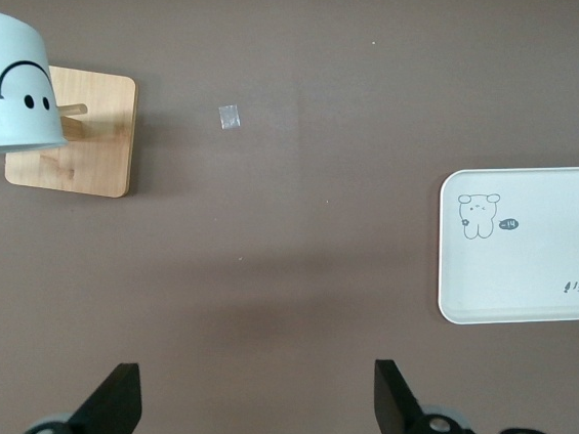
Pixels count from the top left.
Along the approach direction, how far is the small pale scrap past the fingertips? Answer in a sentence.

In the gripper's forward direction, the gap from the tips to the small pale scrap measures 385 millimetres.

How far sideways must you move the gripper to be aligned with the small pale scrap? Answer in a sentence.

Taken left-right from the claw, the small pale scrap is located 63 millimetres to the left.

In the gripper's own frame, what's the up/down move from the current aim to the small pale scrap? Answer in a sentence.

The up/down move of the end effector in its own frame that lines it up with the small pale scrap is 162 millimetres up.

